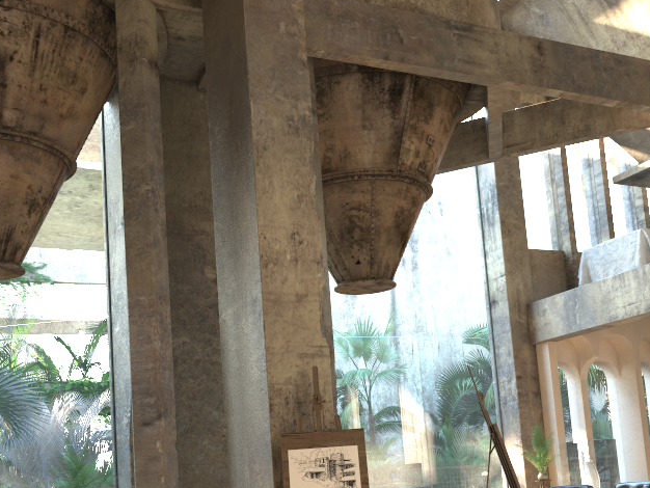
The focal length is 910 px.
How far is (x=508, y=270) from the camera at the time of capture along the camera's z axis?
52.5ft

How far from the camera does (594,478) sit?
48364mm

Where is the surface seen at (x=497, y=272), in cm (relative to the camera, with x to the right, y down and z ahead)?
(304, 51, 1615)

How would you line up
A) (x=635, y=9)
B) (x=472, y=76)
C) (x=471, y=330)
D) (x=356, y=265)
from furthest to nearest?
(x=471, y=330), (x=635, y=9), (x=356, y=265), (x=472, y=76)

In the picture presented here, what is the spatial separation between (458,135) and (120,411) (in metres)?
6.44

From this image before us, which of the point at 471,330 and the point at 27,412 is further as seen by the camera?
the point at 471,330

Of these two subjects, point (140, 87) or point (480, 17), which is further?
point (480, 17)

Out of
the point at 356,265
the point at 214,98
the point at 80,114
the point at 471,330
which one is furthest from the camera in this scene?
the point at 471,330

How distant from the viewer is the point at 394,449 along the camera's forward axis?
55534 millimetres

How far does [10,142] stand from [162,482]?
3.84 meters

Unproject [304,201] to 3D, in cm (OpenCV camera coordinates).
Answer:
(-19, -37, 845)

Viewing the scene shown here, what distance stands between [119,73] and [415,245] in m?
51.5

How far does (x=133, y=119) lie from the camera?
31.4 feet

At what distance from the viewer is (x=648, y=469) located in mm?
15849

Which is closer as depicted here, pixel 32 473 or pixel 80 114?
pixel 80 114

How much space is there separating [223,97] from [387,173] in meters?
3.06

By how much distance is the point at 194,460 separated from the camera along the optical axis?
11225mm

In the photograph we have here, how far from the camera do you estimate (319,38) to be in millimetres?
10100

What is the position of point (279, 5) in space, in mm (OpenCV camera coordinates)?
(-423, -2203, 8902)

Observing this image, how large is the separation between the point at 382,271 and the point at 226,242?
11.2ft

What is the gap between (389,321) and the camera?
178 ft

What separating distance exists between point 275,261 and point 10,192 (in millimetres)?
3293

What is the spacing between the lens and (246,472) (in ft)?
26.6
